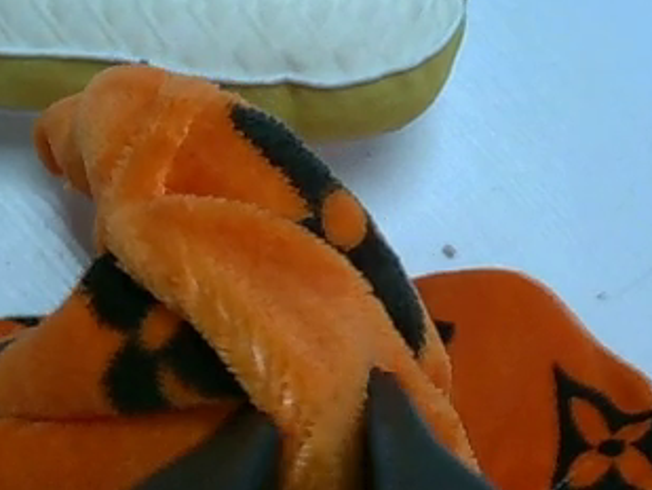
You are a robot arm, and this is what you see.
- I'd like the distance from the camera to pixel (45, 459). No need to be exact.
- 142 millimeters
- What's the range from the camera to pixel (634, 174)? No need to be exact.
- 386 millimeters
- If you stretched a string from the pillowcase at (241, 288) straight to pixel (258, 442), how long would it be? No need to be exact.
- 29 millimeters
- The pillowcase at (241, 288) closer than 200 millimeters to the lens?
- yes
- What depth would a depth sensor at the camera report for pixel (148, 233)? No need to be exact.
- 138 millimeters
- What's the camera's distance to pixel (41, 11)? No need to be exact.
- 265 millimeters
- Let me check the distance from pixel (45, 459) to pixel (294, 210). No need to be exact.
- 61 millimeters
